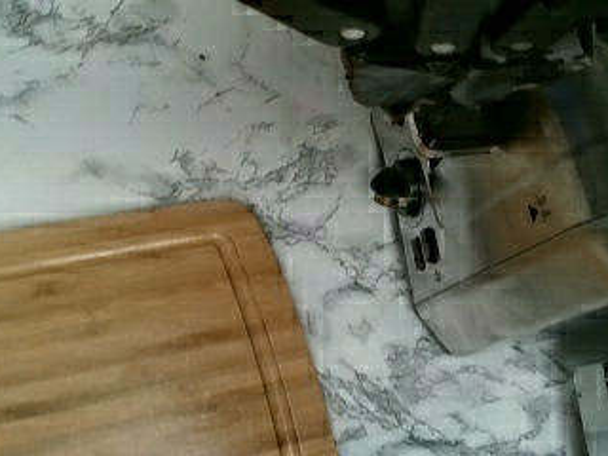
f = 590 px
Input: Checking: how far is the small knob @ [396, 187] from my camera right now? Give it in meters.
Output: 0.266 m.
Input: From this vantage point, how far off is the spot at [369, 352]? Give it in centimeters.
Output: 30.9 cm.
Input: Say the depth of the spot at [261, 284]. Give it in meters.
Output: 0.293 m.
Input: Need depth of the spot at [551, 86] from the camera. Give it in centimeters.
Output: 18.0 cm.
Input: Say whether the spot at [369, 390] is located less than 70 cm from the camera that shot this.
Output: Yes.
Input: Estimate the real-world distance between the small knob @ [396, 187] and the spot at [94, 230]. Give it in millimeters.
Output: 147 mm.
